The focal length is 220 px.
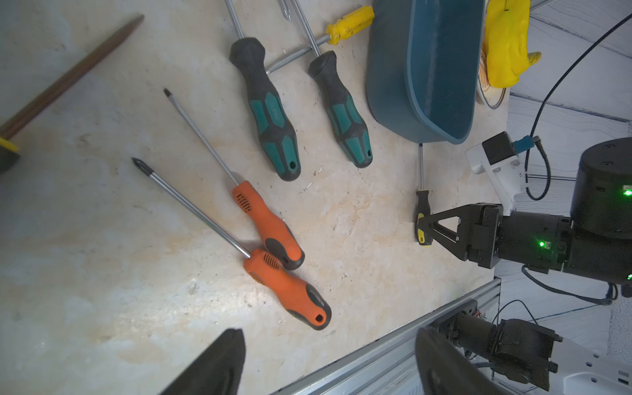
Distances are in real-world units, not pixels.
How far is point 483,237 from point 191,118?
304 mm

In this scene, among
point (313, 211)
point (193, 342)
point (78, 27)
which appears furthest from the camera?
point (313, 211)

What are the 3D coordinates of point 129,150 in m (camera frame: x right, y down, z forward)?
(-0.122, -0.034, 0.140)

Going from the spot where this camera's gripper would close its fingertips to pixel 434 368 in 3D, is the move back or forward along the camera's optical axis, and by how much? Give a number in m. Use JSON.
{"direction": "back", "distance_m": 0.018}

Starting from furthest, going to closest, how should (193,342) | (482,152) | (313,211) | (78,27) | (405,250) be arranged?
(405,250) > (482,152) > (313,211) > (193,342) > (78,27)

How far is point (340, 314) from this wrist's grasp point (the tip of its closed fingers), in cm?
18.3

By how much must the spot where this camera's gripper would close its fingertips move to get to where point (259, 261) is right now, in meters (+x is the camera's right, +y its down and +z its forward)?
(-0.051, -0.010, 0.084)

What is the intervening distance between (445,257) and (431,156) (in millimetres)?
186

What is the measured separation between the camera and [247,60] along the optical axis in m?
0.163

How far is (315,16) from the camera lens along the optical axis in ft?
0.718

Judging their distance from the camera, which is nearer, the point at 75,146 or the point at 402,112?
the point at 75,146

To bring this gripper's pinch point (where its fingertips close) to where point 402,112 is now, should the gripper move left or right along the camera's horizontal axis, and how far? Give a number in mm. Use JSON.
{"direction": "right", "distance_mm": 85}

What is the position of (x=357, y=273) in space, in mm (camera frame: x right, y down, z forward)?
(44, 76, 277)

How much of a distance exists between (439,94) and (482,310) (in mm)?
505

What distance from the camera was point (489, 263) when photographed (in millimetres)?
243

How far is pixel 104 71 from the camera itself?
13.1 centimetres

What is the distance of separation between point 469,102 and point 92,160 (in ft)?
1.299

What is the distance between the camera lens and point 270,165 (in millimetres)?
199

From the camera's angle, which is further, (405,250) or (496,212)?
(405,250)

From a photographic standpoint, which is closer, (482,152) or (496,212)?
(496,212)

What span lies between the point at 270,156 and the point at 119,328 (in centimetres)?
14.7

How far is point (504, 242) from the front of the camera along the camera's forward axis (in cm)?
25.0

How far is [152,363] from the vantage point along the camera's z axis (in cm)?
15.4

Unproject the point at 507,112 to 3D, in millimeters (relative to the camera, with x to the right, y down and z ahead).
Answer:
(495, -244, 595)

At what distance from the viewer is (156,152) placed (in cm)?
14.8

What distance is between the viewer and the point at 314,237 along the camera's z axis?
233mm

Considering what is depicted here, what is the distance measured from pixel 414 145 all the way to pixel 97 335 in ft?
1.251
